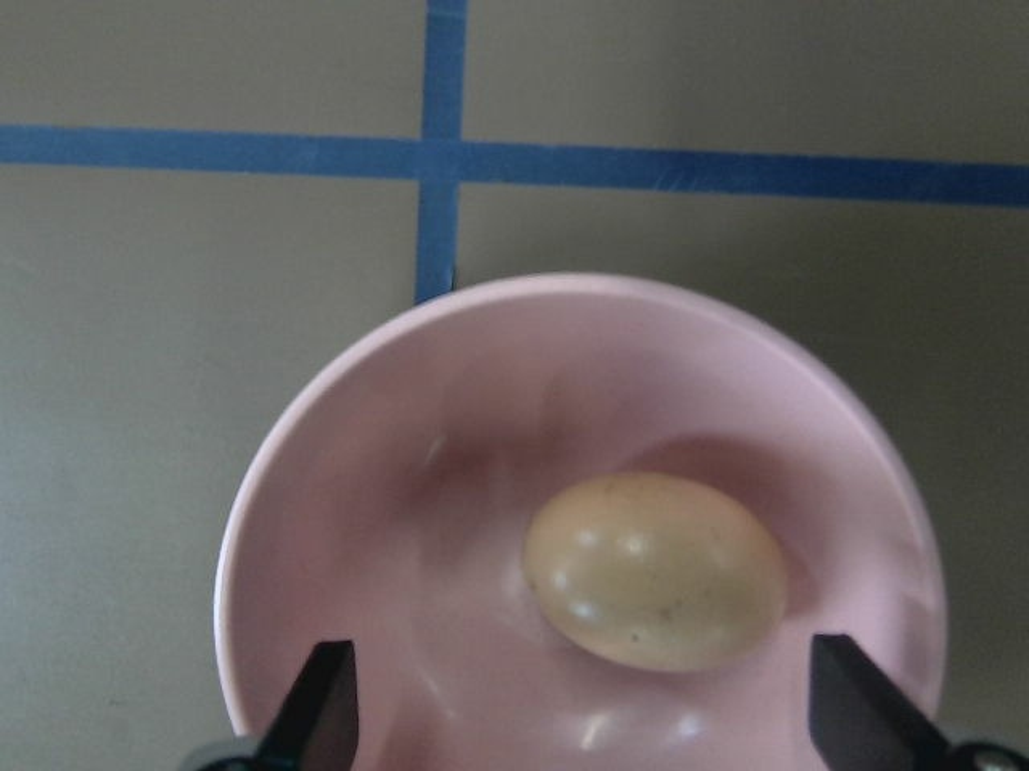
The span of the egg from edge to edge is 5.6 cm.
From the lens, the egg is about 15.5 cm away.
